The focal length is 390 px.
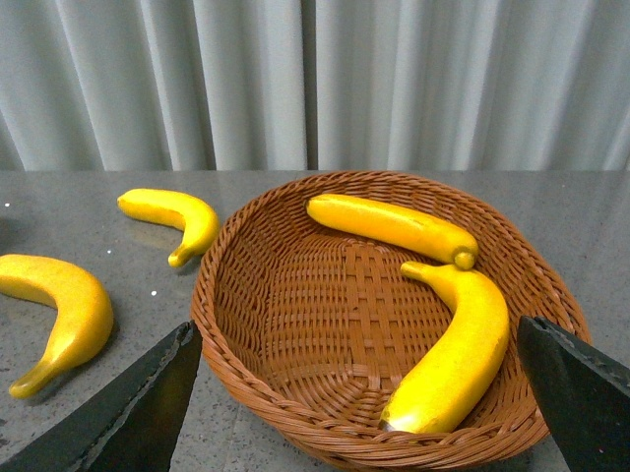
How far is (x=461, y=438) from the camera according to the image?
0.174m

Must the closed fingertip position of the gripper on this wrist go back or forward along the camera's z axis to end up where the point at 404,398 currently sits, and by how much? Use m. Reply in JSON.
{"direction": "forward", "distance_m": 0.114}

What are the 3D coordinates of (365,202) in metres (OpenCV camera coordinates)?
(0.052, -0.040, 0.404)

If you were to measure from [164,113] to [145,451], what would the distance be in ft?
2.091

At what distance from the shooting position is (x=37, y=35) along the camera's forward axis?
1.943 ft

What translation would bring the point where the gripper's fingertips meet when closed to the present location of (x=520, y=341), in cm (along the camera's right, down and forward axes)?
(4.5, 0.4, 0.1)

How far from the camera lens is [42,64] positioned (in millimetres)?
611

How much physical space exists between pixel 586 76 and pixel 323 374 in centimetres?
61.4

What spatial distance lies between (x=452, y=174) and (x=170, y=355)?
61.9cm

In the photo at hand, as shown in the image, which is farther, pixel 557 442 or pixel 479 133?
pixel 479 133

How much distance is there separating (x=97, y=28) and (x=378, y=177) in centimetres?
47.9

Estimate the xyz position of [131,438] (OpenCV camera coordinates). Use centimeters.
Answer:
(-3.2, 3.5, 6.8)

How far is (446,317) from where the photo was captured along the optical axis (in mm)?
318

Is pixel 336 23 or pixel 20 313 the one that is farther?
pixel 336 23

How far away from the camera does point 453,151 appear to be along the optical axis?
2.134ft

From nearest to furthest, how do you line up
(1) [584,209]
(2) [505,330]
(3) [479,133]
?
(2) [505,330] < (1) [584,209] < (3) [479,133]

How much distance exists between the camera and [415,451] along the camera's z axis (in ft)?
0.548

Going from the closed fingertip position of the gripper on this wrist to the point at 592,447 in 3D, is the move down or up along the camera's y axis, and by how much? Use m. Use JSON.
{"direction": "down", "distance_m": 0.018}

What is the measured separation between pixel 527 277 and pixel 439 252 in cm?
7.9

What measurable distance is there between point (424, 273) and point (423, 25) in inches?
15.72

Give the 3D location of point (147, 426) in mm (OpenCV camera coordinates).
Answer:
(-31, 34, 72)

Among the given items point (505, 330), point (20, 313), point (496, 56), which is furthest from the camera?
point (496, 56)

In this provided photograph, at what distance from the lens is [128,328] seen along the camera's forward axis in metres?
0.328

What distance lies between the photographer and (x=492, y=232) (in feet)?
1.139

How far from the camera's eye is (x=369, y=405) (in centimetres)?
25.1

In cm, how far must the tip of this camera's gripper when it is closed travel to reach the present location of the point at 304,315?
22.6

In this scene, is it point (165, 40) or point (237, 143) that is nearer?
point (165, 40)
